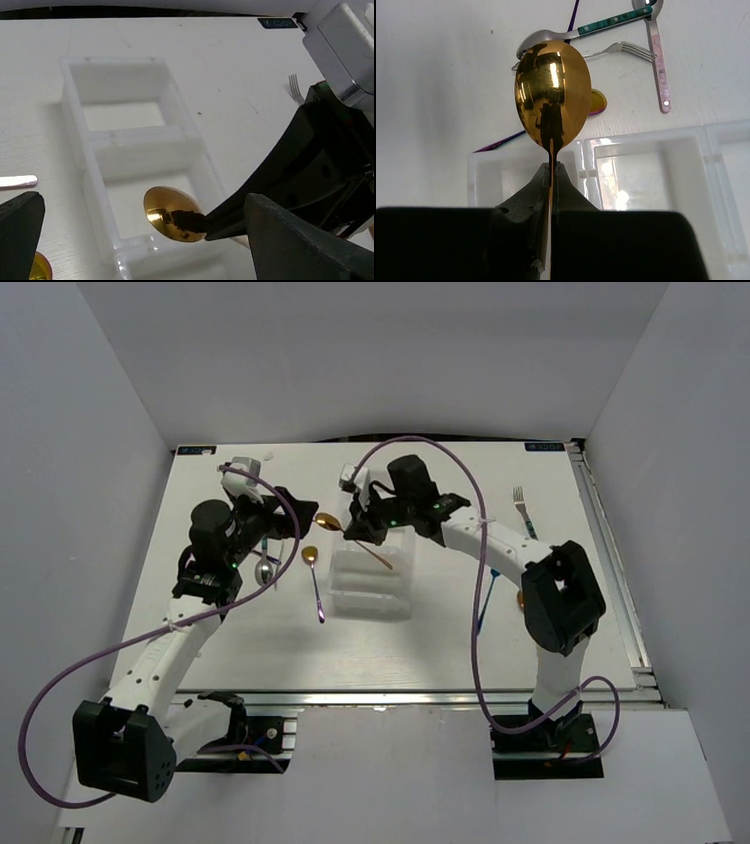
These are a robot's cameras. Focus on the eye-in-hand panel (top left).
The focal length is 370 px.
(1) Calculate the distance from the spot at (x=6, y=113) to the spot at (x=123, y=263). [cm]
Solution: 25.5 centimeters.
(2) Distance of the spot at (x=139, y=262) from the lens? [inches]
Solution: 13.2 inches.
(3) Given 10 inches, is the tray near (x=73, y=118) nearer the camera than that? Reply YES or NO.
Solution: NO.
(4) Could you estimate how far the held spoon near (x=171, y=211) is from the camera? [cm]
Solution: 22.4 centimeters.
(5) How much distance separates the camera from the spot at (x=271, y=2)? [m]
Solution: 0.842 meters.
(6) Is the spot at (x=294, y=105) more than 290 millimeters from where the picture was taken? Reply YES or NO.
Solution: YES.
